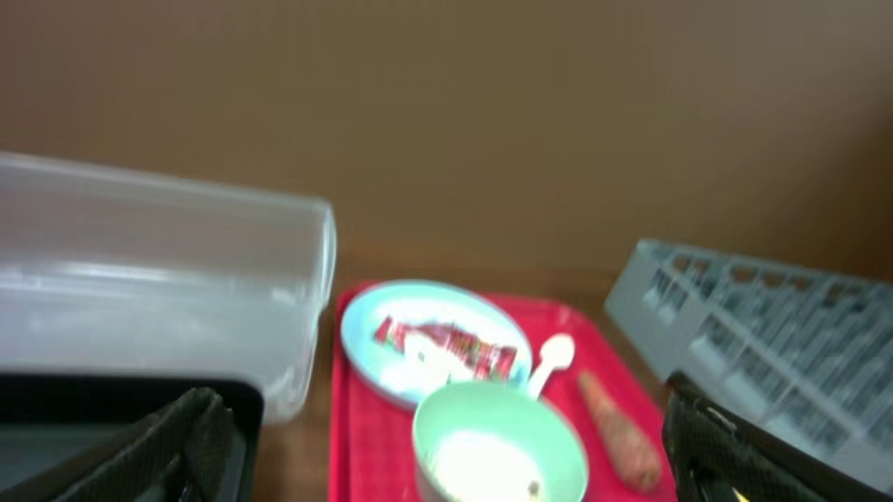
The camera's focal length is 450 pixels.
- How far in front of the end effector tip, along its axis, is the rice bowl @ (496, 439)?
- About 17.8cm
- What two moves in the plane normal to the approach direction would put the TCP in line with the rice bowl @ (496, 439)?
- 3.8cm to the right / 21.0cm down
